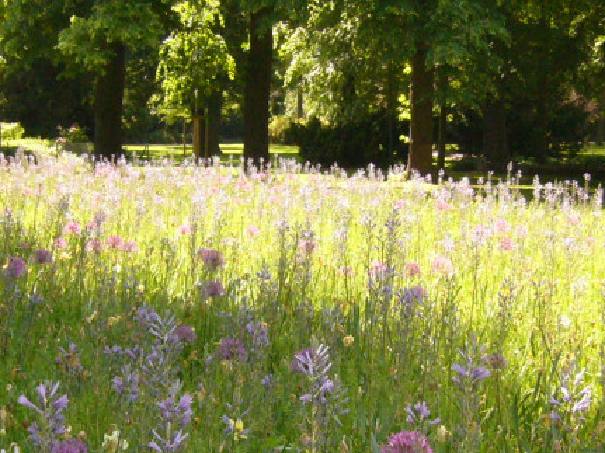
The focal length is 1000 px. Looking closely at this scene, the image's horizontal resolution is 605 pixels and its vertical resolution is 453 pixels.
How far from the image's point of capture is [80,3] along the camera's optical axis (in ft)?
74.4

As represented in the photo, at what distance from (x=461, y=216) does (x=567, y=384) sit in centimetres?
629

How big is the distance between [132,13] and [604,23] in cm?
1702

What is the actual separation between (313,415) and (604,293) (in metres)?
1.89

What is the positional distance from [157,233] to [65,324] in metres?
3.16

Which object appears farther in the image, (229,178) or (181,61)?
(181,61)

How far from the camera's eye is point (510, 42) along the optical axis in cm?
2470

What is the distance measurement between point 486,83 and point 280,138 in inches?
1187

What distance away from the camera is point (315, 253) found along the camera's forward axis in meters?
7.39

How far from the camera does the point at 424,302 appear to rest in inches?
169

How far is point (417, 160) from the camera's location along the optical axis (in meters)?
25.1

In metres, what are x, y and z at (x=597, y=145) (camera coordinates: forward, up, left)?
(56.56, 4.59, -16.66)

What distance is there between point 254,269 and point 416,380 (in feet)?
9.18

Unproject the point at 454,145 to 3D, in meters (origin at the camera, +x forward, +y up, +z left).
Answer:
(46.90, 3.80, -7.10)

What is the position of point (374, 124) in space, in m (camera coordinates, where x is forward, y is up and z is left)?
(40.42, 4.12, -2.89)

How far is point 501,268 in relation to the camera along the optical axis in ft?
24.5

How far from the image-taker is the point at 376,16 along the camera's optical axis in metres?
22.2

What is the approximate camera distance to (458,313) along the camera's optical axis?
5706 mm

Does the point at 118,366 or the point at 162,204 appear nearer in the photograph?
the point at 118,366

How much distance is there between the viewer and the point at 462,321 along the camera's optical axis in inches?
221

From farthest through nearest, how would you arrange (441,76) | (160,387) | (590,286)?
(441,76), (590,286), (160,387)

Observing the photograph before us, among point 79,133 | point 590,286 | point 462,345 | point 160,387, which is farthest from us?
point 79,133

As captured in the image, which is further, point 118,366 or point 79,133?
point 79,133
